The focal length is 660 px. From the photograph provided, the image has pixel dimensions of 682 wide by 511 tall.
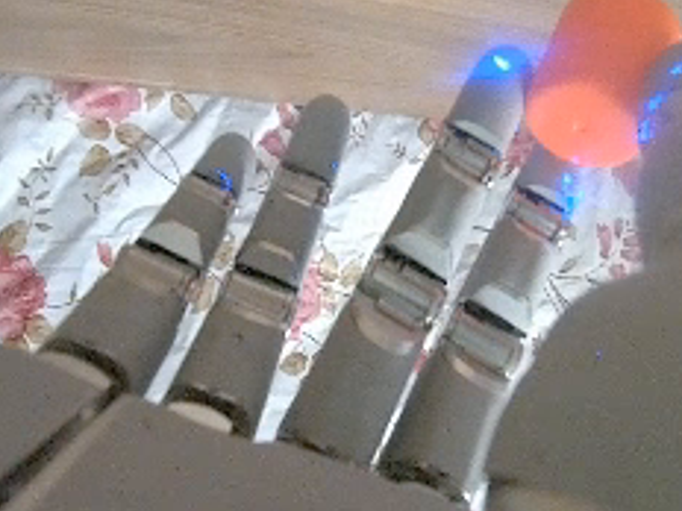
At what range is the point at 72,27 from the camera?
41.1cm

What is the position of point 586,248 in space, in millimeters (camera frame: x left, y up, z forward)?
(-219, 5, 580)

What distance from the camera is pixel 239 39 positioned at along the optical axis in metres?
0.427

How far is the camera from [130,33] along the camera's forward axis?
0.419 m

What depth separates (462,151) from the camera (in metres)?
0.136

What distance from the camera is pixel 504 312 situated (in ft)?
0.410

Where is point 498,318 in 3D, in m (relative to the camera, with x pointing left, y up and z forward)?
(-0.030, -0.011, 0.124)

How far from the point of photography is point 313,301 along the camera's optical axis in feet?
1.721

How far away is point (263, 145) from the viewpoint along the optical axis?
0.529 m

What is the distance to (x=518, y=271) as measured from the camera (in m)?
0.130

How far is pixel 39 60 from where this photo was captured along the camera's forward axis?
455mm

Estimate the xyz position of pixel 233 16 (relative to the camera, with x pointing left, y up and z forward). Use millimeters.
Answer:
(62, 129, 397)
